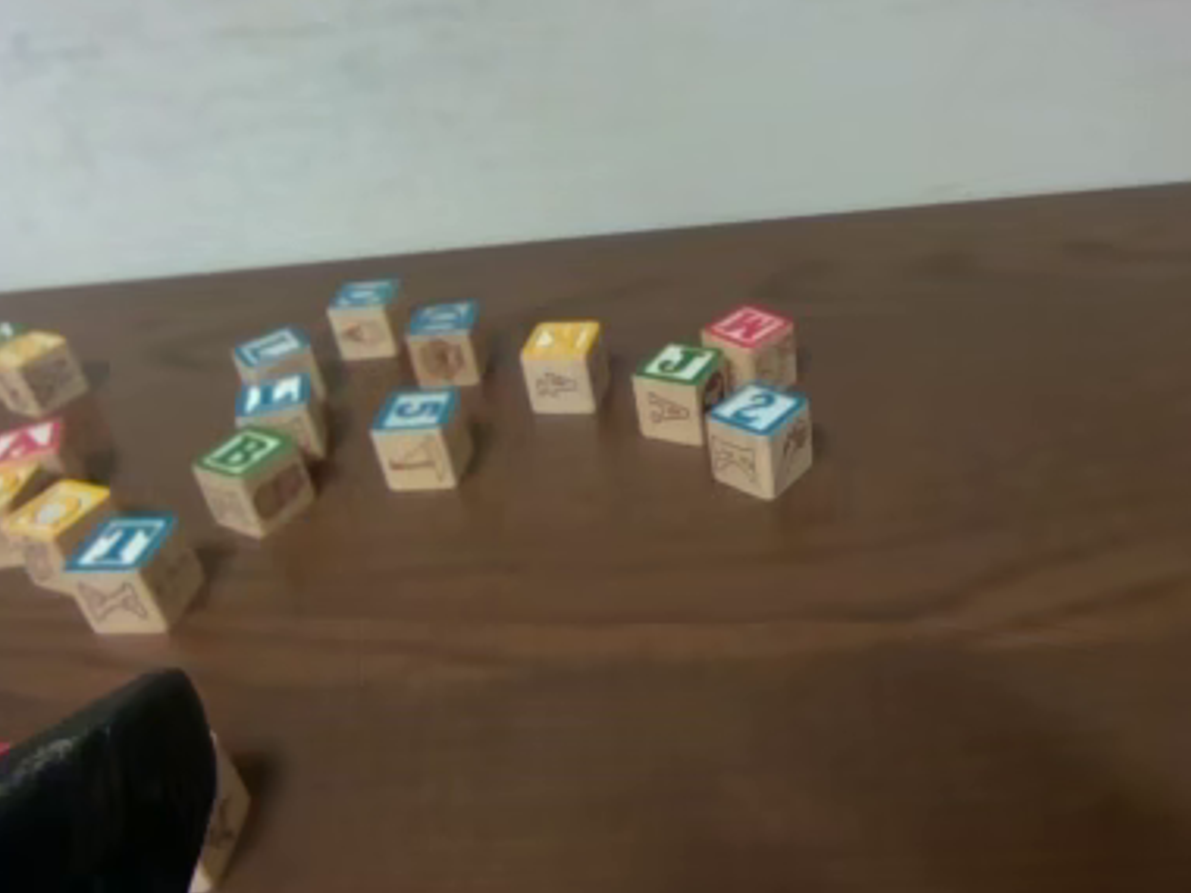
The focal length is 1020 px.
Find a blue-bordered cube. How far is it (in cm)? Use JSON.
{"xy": [277, 402], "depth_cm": 43.4}
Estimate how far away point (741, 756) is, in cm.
28.9
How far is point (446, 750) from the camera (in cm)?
30.2
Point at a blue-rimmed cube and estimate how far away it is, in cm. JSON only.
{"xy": [136, 571], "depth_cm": 34.5}
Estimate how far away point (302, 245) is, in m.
0.640
